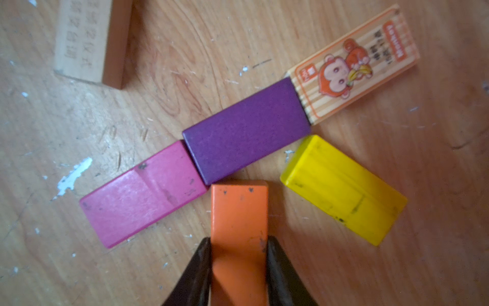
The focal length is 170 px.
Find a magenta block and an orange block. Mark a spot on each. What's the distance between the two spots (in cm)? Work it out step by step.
Magenta block: pixel (162, 184), depth ≈ 8.7 cm
Orange block: pixel (240, 198), depth ≈ 8.4 cm
Difference across the image ≈ 4.0 cm
Depth difference = 8.7 - 8.4 = 0.3 cm
Straight-line distance = √(difference across the image² + depth difference²) = √(4.0² + 0.3²) = 4.0 cm
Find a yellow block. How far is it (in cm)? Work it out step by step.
Pixel: (321, 173)
Edges: (327, 213), (359, 165)
Size in the image = √((359 - 327)² + (213 - 165)²) = 58 px
Real size ≈ 2.9 cm
Depth = focal length × real size / size in the image = 170 × 2.9 / 58 = 8.5 cm
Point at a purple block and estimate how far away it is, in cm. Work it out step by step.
Pixel: (263, 122)
Edges: (193, 158), (301, 104)
Size in the image = √((301 - 193)² + (158 - 104)²) = 121 px
Real size ≈ 6.0 cm
Depth = focal length × real size / size in the image = 170 × 6.0 / 121 = 8.4 cm
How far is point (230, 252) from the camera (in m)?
0.084
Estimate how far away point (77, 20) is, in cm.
8.2
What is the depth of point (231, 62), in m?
0.098
